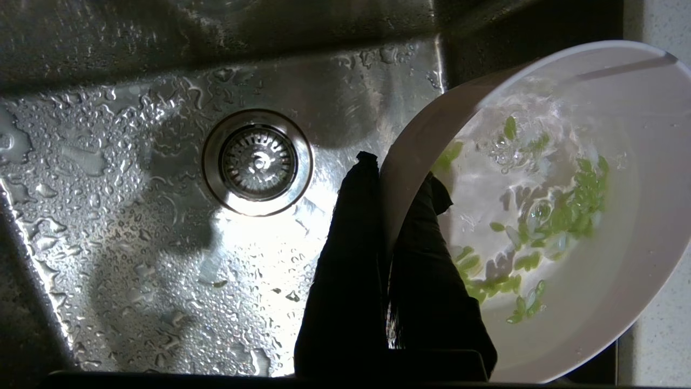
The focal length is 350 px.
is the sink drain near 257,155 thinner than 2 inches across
nope
